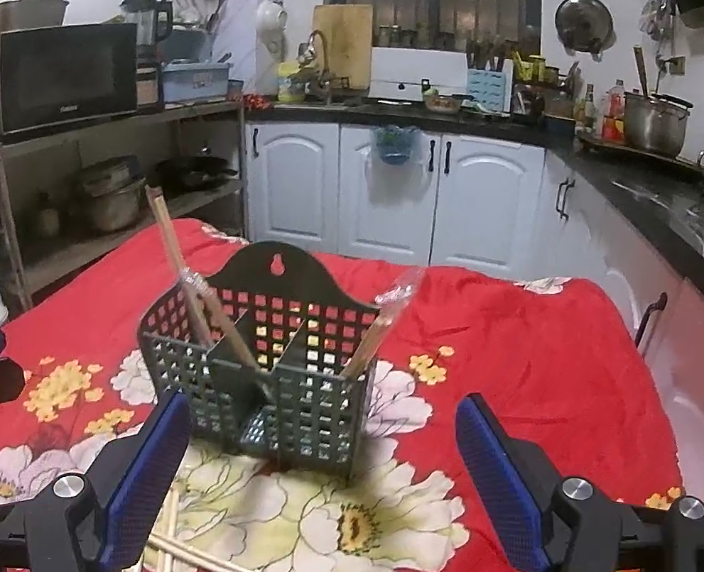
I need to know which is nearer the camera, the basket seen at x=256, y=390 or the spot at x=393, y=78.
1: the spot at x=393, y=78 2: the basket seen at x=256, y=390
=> 2
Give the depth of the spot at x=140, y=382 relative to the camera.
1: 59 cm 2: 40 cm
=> 2
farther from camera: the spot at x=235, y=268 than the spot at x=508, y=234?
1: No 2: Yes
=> 1
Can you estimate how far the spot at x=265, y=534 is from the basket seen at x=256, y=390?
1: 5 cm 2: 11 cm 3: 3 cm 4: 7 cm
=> 2
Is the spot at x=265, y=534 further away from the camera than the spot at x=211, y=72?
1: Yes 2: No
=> 2
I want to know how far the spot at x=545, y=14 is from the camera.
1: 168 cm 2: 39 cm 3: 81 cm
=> 1
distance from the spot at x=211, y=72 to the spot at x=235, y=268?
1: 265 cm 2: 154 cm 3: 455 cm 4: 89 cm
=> 2
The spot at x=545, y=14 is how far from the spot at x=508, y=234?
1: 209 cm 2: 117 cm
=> 2
